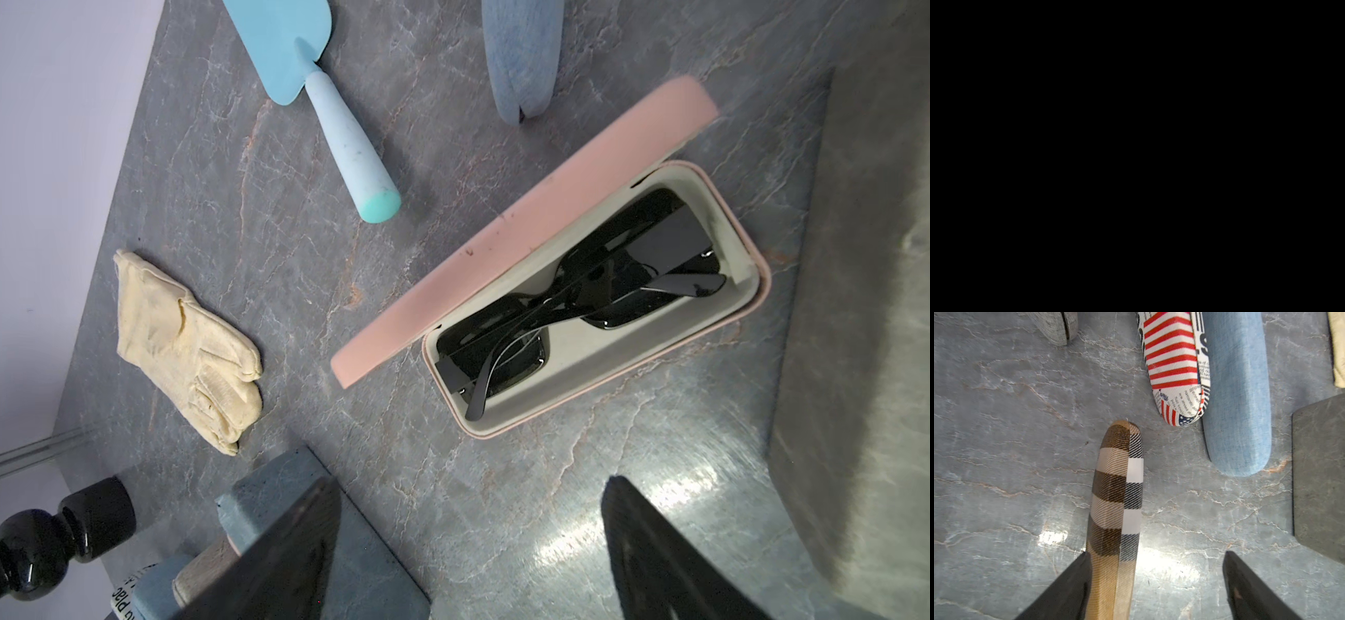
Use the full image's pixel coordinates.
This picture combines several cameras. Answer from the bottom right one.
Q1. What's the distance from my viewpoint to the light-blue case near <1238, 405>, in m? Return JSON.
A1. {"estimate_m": 0.136}

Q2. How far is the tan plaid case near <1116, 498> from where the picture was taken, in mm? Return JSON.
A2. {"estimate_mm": 115}

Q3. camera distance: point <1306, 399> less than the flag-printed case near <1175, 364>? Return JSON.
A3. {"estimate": false}

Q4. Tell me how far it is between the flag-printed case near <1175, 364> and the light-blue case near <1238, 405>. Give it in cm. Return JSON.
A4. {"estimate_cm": 6.0}

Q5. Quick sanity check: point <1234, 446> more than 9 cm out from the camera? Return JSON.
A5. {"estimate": true}

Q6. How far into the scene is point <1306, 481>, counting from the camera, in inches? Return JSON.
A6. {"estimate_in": 7.5}

